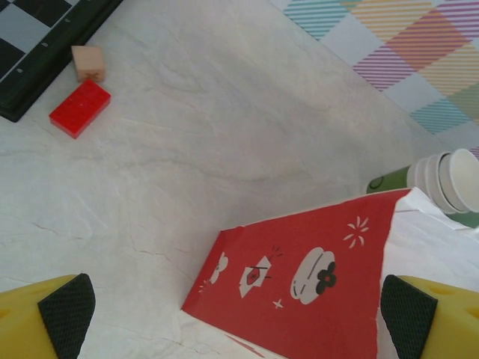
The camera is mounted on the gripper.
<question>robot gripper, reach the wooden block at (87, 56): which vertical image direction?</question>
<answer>up</answer>
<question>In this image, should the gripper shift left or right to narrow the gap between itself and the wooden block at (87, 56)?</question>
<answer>left</answer>
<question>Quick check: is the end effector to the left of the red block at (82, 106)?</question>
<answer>nope</answer>
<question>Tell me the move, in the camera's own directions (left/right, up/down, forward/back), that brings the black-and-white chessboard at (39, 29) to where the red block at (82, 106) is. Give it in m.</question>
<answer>right 0.034, then down 0.075, then forward 0.023</answer>
